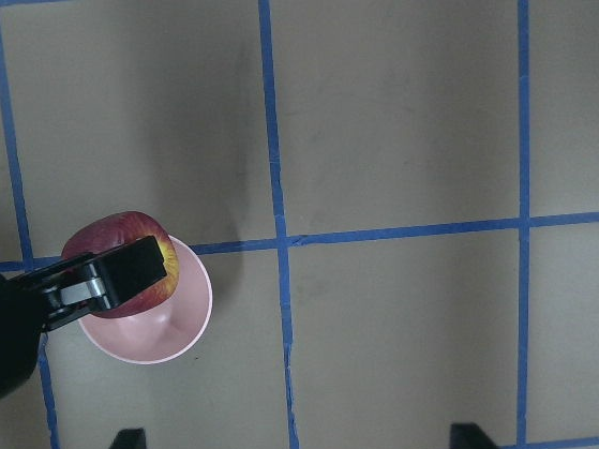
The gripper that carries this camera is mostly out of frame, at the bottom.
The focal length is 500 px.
how should the end effector move to reach the apple, relative to itself
Options: 10.5 centimetres left, 5.9 centimetres up, 17.3 centimetres forward | 10.5 centimetres right, 5.9 centimetres up, 17.3 centimetres forward | 10.5 centimetres right, 5.9 centimetres down, 17.3 centimetres forward | 10.5 centimetres left, 5.9 centimetres down, 17.3 centimetres forward
10.5 centimetres left, 5.9 centimetres up, 17.3 centimetres forward
